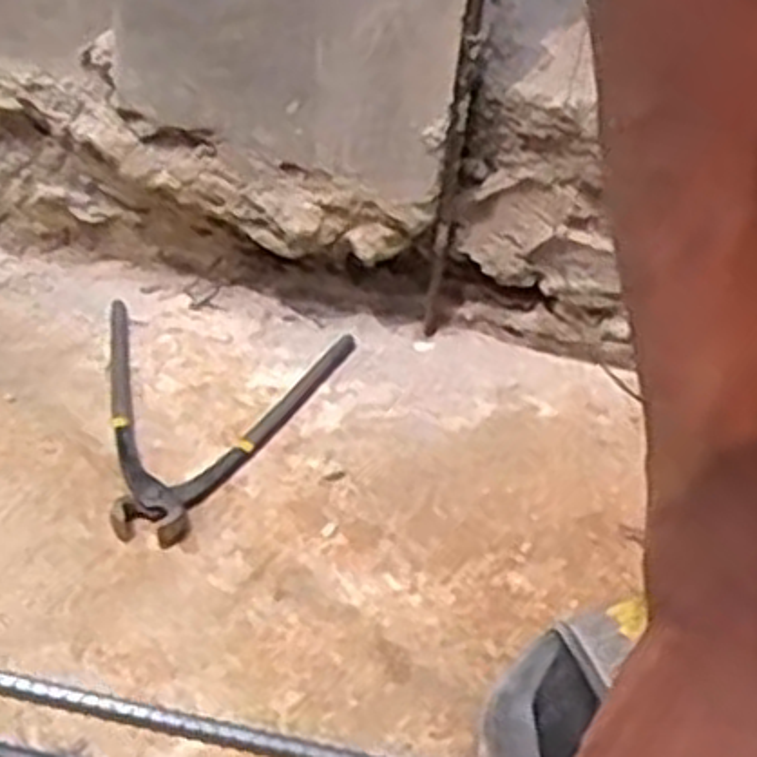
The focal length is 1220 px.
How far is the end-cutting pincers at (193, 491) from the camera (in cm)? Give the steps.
Edges: (109, 346), (356, 346)
Actual span ≈ 15.0 cm
Span in the image = 356 − 109 = 247 px
Depth = focal length × actual span ÷ span in the image = 1220 × 15.0 ÷ 247 = 74.1 cm
